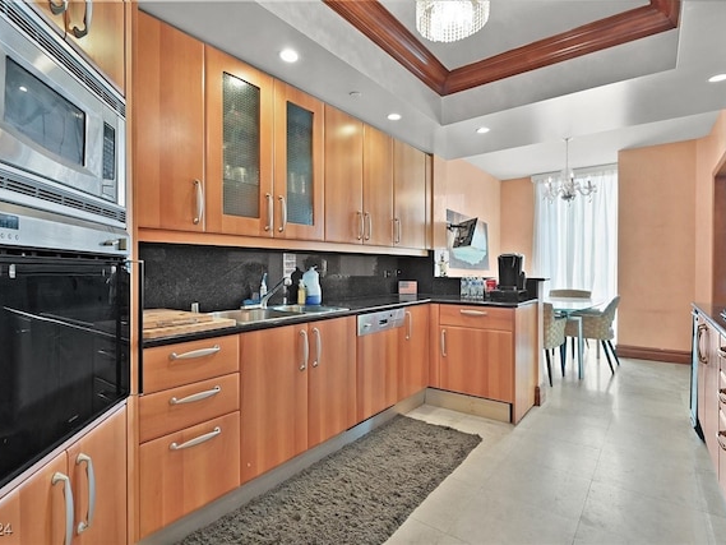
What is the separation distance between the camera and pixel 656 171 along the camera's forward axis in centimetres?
509

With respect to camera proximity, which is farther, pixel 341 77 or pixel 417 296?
pixel 417 296

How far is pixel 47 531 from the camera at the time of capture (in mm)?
865

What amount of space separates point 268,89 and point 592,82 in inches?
81.0

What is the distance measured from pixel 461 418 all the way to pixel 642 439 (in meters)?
1.19

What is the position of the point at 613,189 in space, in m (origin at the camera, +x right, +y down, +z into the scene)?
(3.82, -1.27, 6.07)

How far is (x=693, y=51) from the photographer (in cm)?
218

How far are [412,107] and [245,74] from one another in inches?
48.3

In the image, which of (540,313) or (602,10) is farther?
(540,313)

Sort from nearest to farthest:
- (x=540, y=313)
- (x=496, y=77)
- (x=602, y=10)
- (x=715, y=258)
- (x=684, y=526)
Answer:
(x=684, y=526), (x=602, y=10), (x=496, y=77), (x=540, y=313), (x=715, y=258)

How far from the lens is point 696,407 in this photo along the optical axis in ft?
9.26

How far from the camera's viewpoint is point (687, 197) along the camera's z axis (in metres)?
4.92

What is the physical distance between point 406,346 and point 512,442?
3.15ft

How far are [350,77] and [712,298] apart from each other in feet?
15.5

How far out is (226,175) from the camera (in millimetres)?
2001

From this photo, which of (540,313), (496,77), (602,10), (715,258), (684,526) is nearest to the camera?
(684,526)

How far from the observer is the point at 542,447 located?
8.49ft

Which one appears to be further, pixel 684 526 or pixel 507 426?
pixel 507 426

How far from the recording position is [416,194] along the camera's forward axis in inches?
142

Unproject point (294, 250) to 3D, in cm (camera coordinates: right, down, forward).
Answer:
(-52, -16, 287)

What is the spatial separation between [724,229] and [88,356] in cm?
578

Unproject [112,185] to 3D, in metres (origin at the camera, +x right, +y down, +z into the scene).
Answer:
(-0.79, -0.27, 1.19)

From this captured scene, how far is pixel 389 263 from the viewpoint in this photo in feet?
12.9
